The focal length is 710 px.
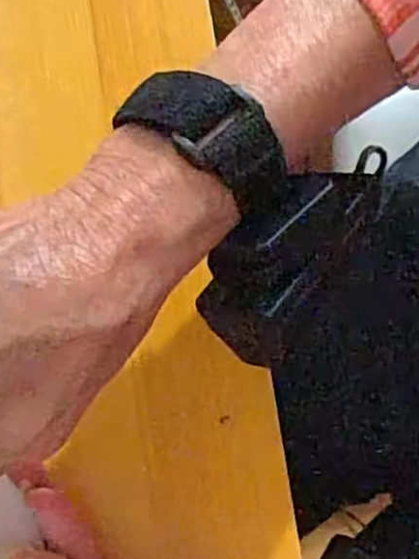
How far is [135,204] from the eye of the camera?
7.68 inches

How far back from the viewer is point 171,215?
7.77 inches

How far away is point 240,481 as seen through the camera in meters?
0.273

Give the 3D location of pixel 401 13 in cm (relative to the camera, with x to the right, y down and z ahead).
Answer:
(5.8, -8.0, 22.0)

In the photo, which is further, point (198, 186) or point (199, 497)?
point (199, 497)

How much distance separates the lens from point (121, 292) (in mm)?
190

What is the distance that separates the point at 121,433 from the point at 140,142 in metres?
0.114

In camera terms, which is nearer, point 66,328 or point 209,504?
point 66,328

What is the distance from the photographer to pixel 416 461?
0.981 feet

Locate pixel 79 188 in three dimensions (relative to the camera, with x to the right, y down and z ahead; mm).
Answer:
(-38, -26, 207)

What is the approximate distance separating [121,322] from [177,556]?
0.378 ft

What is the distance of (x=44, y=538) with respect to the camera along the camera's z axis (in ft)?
0.762

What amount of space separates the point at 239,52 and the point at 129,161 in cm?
5.0

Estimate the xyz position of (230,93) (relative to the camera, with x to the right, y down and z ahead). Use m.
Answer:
(0.006, -0.052, 0.202)

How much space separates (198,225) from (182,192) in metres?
0.010

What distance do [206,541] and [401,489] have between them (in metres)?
0.087

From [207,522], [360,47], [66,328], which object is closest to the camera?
[66,328]

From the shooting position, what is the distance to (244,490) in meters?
0.272

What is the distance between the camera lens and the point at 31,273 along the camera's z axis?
182 millimetres

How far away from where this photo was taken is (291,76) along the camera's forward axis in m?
0.211

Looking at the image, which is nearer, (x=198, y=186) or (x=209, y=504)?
(x=198, y=186)

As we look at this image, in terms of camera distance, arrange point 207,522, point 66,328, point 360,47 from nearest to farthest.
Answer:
point 66,328, point 360,47, point 207,522
